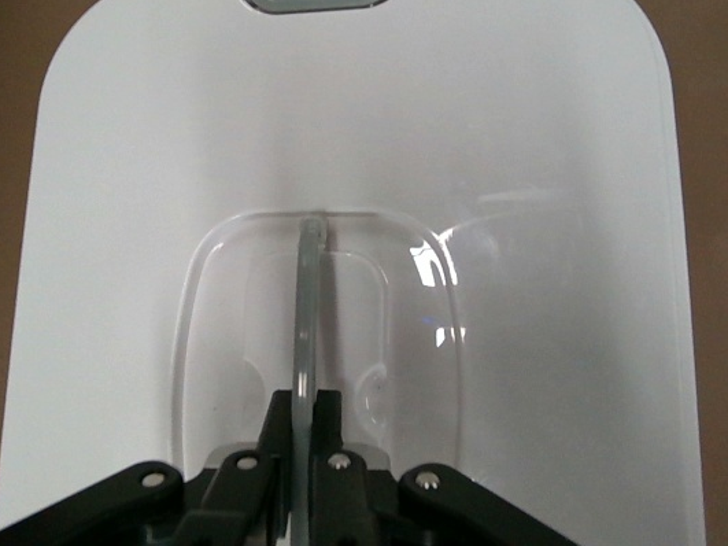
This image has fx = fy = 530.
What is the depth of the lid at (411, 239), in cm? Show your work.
Real size: about 23.1 cm
Endpoints: (25, 228), (685, 247)
Size in pixels = sqrt((685 - 25)^2 + (247 - 228)^2) = 660 px
Depth = focal length * real size / size in pixels = 530 * 23.1 / 660 = 18.6 cm
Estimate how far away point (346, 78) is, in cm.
19.8
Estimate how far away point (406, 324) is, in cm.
18.3
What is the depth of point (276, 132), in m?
0.198
